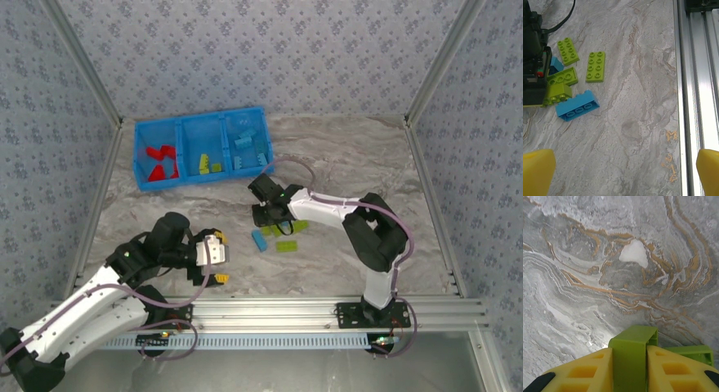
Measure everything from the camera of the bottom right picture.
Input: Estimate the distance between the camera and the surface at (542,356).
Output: Around 14.3 centimetres.
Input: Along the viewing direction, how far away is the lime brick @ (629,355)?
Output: Around 8.5 centimetres.
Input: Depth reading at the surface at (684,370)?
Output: Around 6.8 centimetres.
